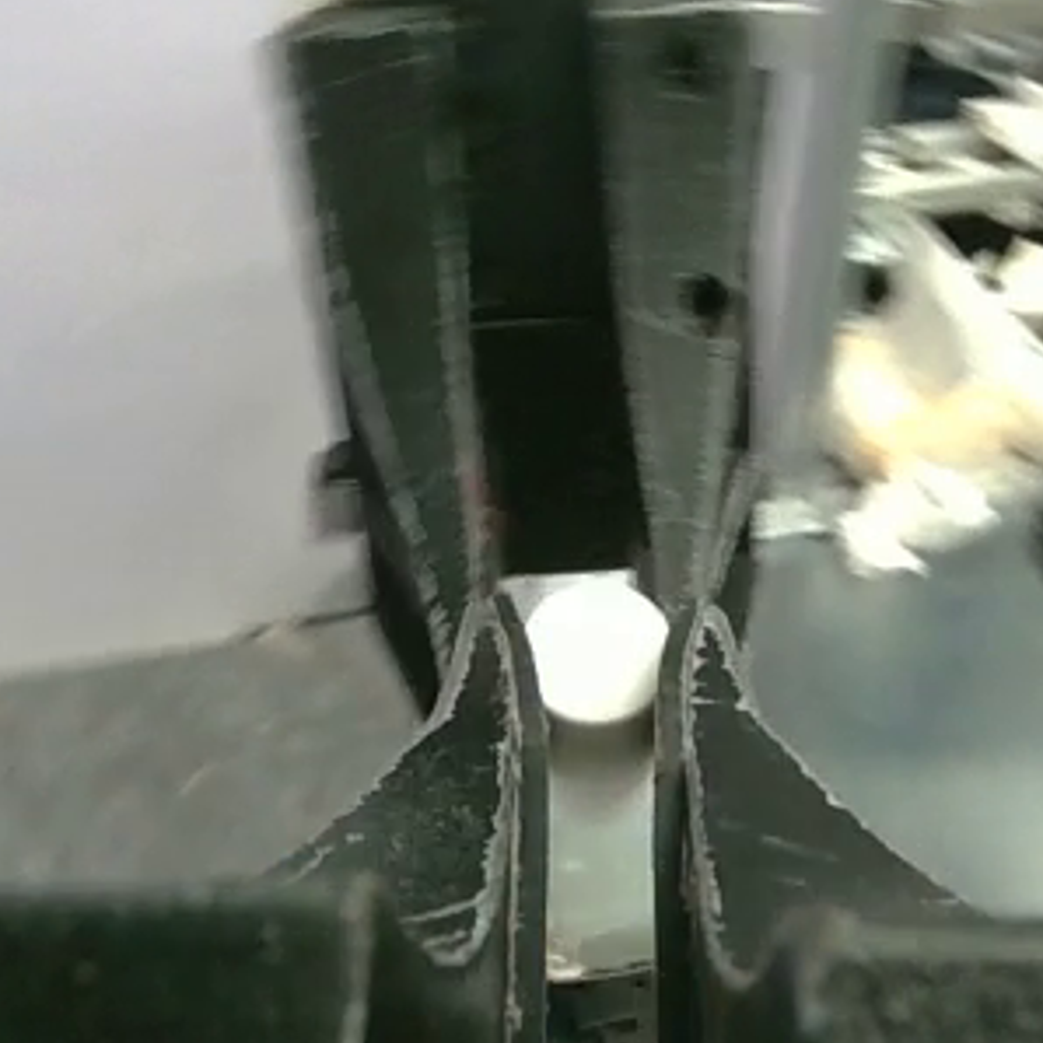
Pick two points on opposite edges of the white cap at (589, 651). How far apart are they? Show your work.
Physical size ~ 1.2 cm
Opposite edges: (533, 651), (663, 651)
Size in the image = 663 - 533 = 130 px
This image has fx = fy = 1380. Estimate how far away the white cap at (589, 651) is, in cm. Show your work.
Depth = focal length * physical size / size in the image = 1380 * 1.2 / 130 = 12.7 cm
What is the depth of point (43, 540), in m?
0.806
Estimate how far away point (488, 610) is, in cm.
17.5
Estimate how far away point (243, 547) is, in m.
0.854
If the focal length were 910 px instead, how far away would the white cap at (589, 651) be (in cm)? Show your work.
Depth = focal length * physical size / size in the image = 910 * 1.2 / 130 = 8.4 cm
